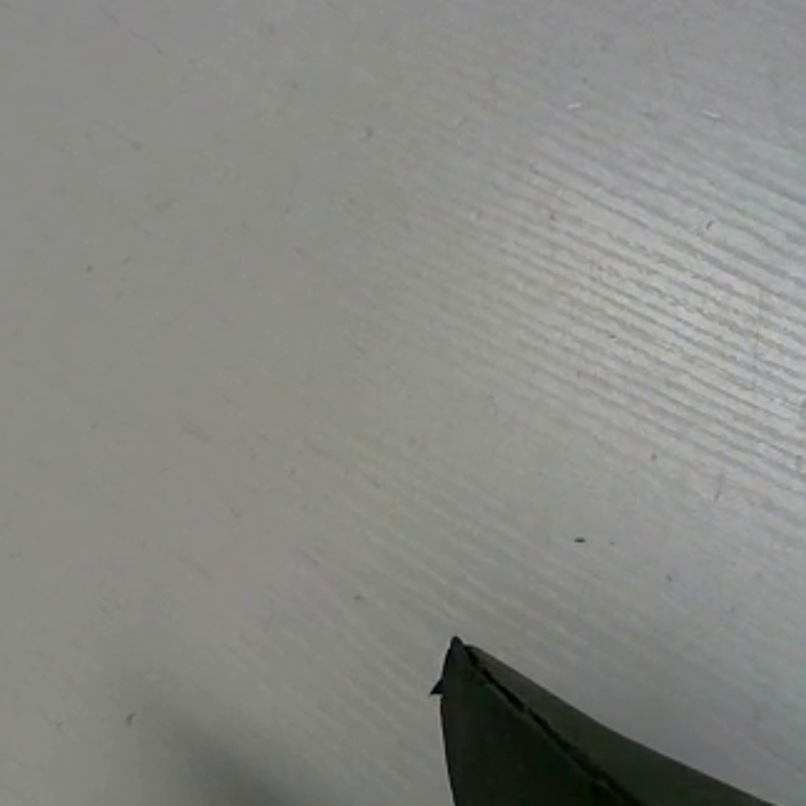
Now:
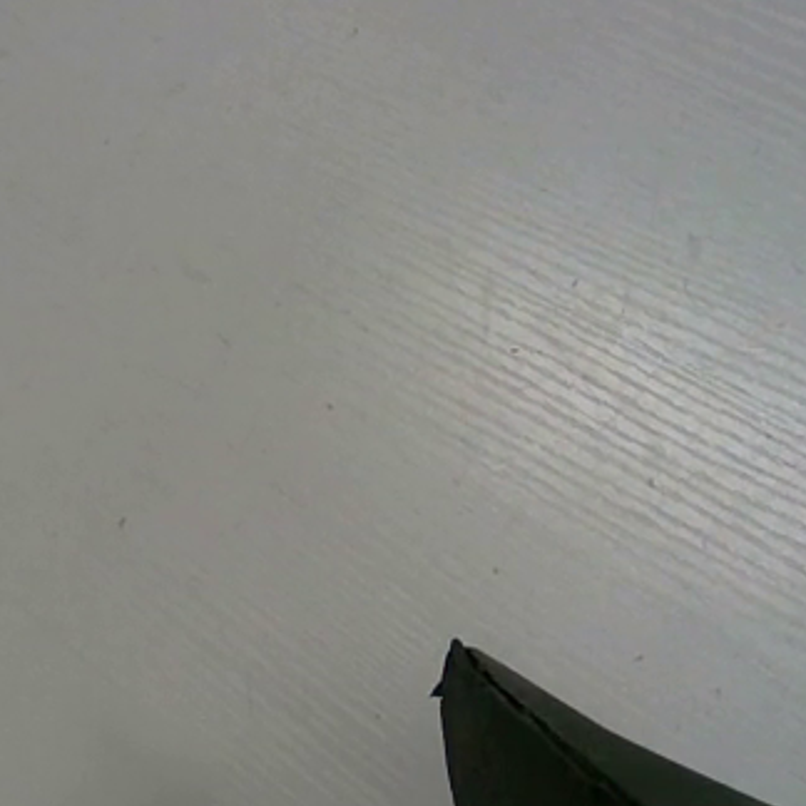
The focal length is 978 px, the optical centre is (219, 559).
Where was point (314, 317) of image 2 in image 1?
[332, 488]
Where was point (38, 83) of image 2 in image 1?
[6, 197]
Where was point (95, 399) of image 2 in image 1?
[89, 573]
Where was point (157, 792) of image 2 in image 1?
out of view
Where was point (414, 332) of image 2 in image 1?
[451, 511]
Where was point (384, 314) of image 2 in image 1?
[414, 488]
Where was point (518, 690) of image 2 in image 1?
on the gripper
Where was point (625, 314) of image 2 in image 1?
[715, 500]
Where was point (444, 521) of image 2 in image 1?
hidden
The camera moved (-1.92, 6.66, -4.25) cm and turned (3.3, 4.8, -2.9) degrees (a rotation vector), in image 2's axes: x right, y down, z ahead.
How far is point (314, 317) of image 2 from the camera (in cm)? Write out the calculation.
In image 1: (332, 488)
Lens distortion: small
Without the rotation = (332, 488) rotated by (-3.3, -4.8, 2.9) degrees = (251, 548)
Shift in y = 548 - 317 = 231 px
Pixels from centre = 548 - 559 = -11 px
Depth = (focal length * move down - pixels from centre * move ahead) / shift = (978 * 6.66 - (-11) * (-4.25)) / 231 = (6513.48 - 46.75) / 231 = 6466.73 / 231 = 28.0 cm
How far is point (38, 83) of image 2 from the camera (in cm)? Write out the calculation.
In image 1: (6, 197)
Lens distortion: small
Without the rotation = (6, 197) rotated by (-3.3, -4.8, 2.9) degrees = (-59, 241)
Shift in y = 241 - 83 = 158 px
Pixels from centre = 241 - 559 = -318 px
Depth = (focal length * move down - pixels from centre * move ahead) / shift = (978 * 6.66 - (-318) * (-4.25)) / 158 = (6513.48 - 1351.5) / 158 = 5161.98 / 158 = 32.7 cm
